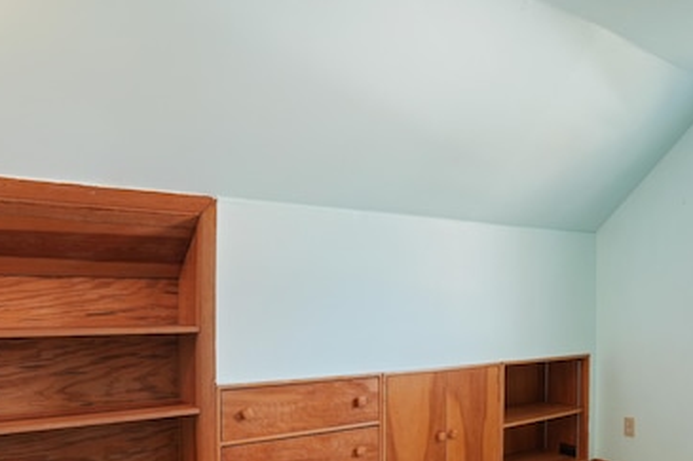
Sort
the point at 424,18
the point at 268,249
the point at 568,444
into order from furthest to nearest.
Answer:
the point at 568,444 → the point at 268,249 → the point at 424,18

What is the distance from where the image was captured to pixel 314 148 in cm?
246

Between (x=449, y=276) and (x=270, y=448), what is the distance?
126 cm

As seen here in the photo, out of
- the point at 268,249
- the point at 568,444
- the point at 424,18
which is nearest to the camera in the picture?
the point at 424,18

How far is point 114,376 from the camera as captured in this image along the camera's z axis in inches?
97.2

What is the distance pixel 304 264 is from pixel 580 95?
1.49 m

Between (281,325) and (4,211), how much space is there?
1.06 metres

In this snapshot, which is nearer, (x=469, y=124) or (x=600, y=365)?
(x=469, y=124)

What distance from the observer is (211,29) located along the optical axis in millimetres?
1980

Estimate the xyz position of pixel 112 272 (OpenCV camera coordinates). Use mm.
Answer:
(-922, 181, 2503)

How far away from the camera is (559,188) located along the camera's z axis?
319 centimetres

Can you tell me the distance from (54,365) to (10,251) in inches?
17.7

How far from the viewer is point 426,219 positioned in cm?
301

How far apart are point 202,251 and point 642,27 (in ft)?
6.71

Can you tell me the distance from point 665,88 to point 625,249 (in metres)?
1.07

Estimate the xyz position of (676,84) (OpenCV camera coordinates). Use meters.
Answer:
(1.71, -0.76, 2.90)

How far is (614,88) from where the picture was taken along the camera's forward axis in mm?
2729

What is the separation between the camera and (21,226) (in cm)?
225

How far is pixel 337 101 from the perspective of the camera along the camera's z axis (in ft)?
7.61

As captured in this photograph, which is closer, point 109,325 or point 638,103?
point 109,325

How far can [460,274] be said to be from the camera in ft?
10.2

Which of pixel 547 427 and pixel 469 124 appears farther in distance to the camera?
pixel 547 427

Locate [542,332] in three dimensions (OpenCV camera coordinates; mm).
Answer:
(1194, 624, 3385)
